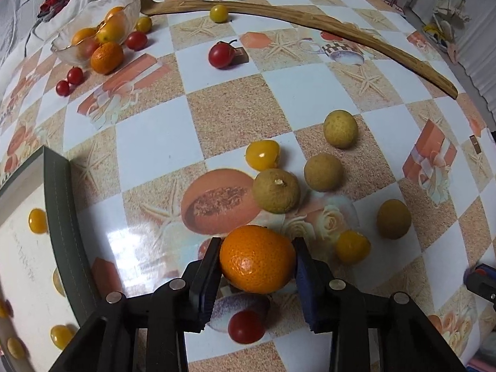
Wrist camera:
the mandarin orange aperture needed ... 3.6 cm
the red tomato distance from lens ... 10.1 cm
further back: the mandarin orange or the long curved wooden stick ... The long curved wooden stick
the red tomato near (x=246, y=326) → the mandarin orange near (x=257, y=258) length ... 4.7 cm
